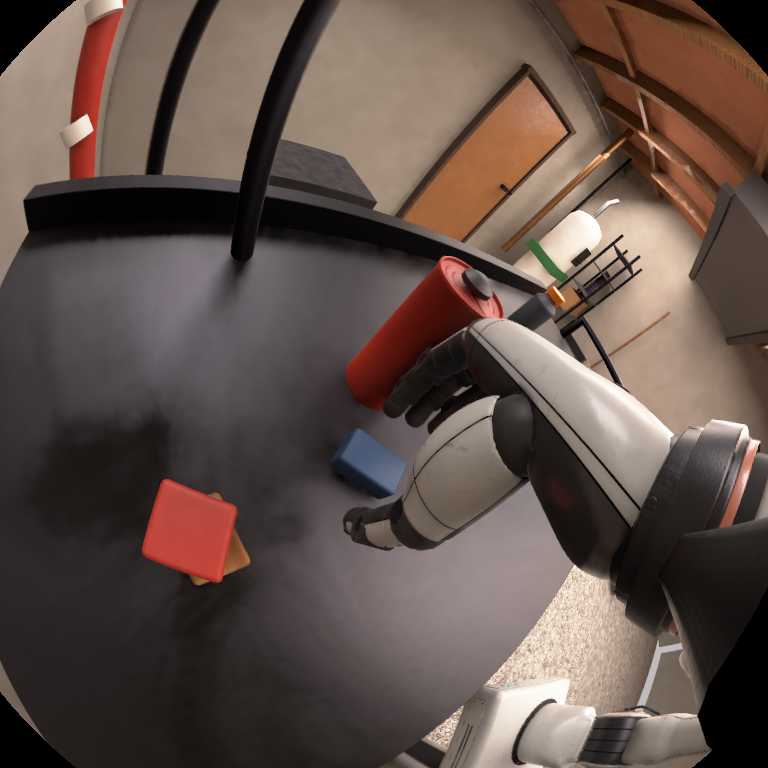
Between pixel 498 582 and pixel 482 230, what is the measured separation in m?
4.211

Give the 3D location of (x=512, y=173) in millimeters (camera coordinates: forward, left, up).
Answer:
(2577, -1471, 2410)

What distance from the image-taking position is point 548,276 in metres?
3.272

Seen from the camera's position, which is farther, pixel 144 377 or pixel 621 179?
pixel 621 179

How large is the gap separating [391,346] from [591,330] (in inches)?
35.91

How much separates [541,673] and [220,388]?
2.537 m

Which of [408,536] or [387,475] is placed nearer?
[408,536]

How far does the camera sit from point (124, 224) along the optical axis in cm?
23.4

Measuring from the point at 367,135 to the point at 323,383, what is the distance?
262.9cm

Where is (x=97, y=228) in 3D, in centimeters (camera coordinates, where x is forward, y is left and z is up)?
(20.8, 35.7, 19.4)

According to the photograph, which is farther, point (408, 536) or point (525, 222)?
point (525, 222)

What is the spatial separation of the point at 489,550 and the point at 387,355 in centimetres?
25.9

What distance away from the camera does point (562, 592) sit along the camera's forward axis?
1.616 m

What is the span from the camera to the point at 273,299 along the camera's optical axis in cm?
31.2

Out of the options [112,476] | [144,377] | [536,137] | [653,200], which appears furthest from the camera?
[653,200]

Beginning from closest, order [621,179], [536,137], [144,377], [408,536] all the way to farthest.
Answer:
1. [408,536]
2. [144,377]
3. [536,137]
4. [621,179]

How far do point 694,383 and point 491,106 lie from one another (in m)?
4.340

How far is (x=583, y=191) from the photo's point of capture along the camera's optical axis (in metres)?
3.161

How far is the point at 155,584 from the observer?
0.130 m

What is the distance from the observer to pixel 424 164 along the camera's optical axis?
2340mm

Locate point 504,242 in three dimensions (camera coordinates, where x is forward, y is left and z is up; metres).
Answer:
(3.953, -1.854, 2.177)

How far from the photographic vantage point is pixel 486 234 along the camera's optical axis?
3662 mm

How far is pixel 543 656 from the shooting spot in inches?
48.34
